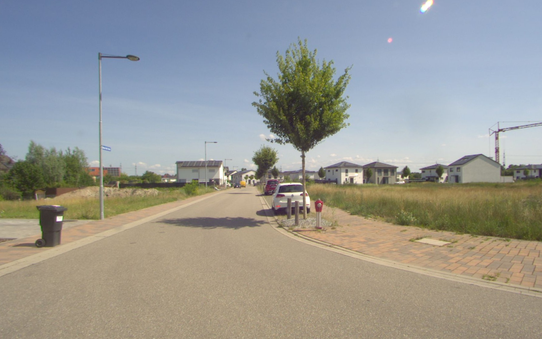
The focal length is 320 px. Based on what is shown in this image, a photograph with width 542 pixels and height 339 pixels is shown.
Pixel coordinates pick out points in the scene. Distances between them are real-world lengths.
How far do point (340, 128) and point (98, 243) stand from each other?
9037 millimetres

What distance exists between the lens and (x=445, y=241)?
26.0ft

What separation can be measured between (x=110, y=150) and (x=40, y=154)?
6257 centimetres

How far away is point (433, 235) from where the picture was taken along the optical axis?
8694mm

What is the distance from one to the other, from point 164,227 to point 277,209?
18.3 ft

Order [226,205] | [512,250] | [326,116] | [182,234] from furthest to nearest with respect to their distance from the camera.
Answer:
1. [226,205]
2. [326,116]
3. [182,234]
4. [512,250]

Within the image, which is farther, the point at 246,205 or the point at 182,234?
the point at 246,205

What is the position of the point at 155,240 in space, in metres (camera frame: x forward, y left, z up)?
(8.59, 3.12, -1.83)

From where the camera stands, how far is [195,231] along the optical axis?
10.2m

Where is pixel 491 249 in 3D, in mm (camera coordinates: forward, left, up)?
(6967, -4933, -1719)

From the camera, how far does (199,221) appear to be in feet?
41.7

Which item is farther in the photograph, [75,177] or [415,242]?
[75,177]

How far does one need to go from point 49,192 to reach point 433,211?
6386cm

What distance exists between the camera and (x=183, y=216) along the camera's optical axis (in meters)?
14.5

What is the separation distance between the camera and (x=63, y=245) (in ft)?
24.9

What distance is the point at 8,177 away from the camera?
160ft

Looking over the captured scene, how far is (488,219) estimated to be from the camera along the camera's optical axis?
29.8ft

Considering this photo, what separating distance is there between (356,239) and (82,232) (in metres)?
8.03

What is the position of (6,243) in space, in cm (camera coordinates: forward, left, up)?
(768, 632, -170)

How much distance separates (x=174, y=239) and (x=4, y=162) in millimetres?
49786

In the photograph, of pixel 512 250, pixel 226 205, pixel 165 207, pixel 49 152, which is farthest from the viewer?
pixel 49 152

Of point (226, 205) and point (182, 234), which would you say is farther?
point (226, 205)

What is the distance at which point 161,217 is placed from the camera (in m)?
14.1
